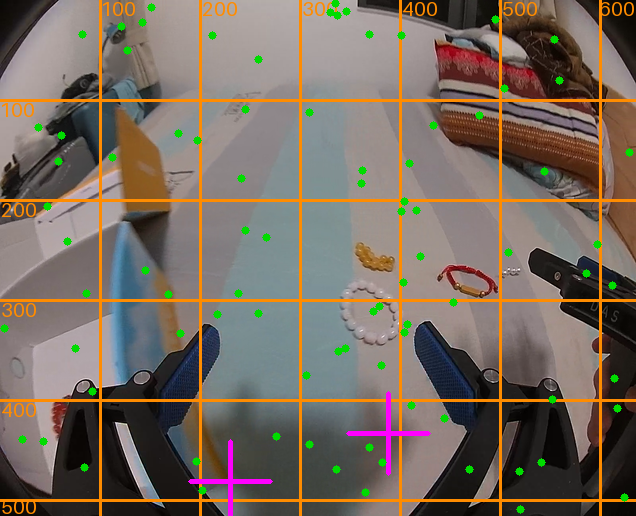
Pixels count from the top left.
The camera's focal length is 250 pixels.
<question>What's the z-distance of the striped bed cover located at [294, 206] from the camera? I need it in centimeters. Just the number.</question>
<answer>37.1</answer>
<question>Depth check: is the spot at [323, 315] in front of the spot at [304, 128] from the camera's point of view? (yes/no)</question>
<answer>yes</answer>
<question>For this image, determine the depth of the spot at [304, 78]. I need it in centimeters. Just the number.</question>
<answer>85.6</answer>
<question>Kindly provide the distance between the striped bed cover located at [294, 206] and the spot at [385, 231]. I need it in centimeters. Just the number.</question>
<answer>14.2</answer>
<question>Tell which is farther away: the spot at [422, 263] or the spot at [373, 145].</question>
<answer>spot at [373, 145]</answer>
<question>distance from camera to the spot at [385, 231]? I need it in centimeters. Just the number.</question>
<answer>33.9</answer>
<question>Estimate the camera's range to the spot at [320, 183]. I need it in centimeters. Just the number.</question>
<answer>41.8</answer>
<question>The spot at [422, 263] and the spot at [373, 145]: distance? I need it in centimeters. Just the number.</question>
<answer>38.0</answer>
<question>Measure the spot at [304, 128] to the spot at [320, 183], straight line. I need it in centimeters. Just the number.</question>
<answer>29.5</answer>
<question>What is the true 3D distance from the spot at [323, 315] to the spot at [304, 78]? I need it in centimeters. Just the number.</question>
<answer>105.4</answer>
